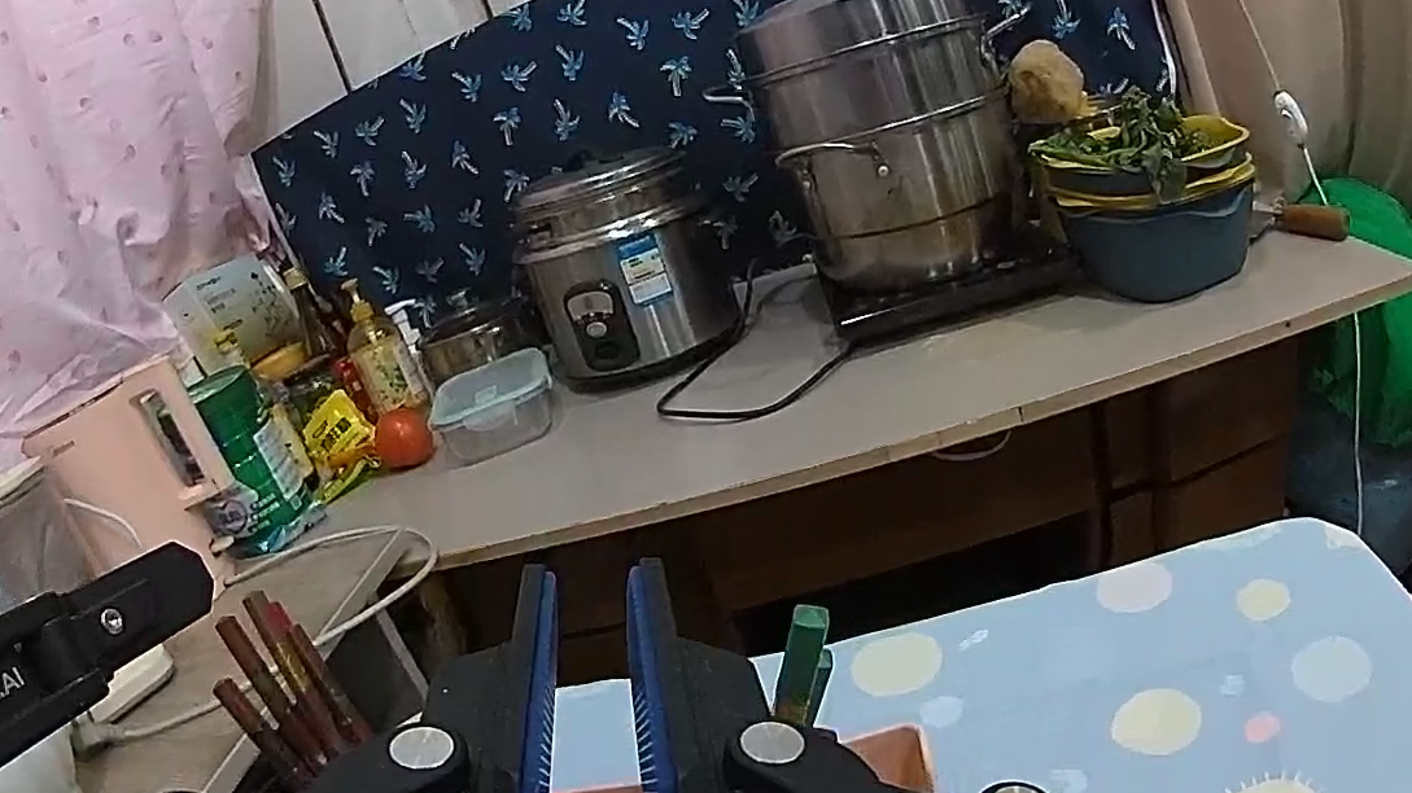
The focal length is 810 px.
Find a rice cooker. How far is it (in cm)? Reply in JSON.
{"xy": [621, 262], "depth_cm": 92.3}
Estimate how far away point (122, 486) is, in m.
0.689
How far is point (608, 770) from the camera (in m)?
0.445
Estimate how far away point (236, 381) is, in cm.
86.2
